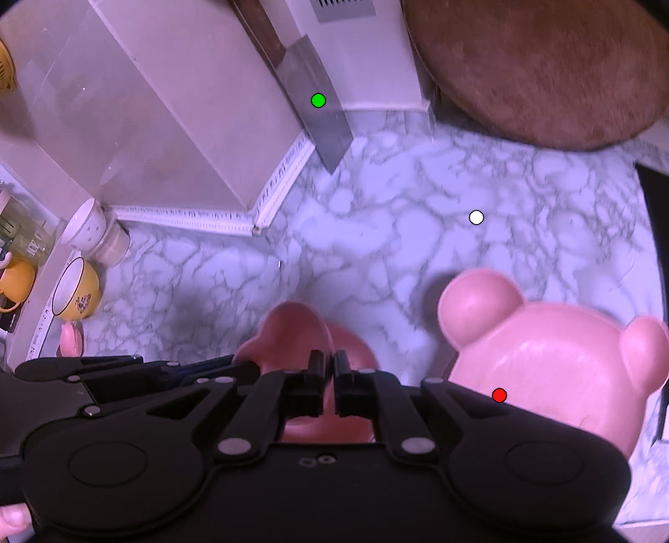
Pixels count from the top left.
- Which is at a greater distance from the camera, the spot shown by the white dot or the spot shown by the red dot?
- the spot shown by the white dot
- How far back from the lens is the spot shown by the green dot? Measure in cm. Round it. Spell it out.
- thirty-seven centimetres
